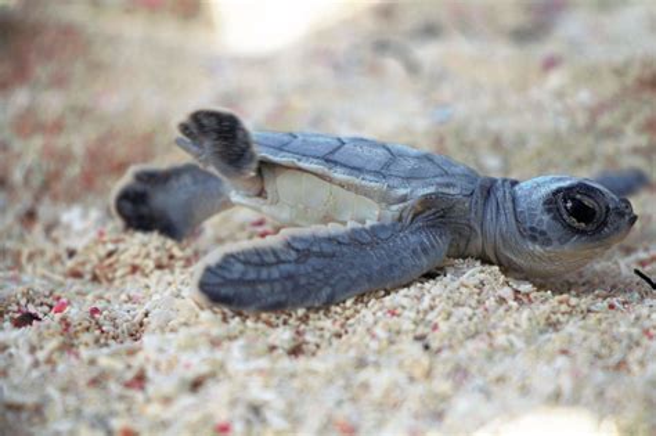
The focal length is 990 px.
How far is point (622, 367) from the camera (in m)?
0.141
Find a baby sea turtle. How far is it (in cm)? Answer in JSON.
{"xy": [363, 215], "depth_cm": 17.4}
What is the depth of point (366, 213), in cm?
17.4
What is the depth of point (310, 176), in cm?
17.7
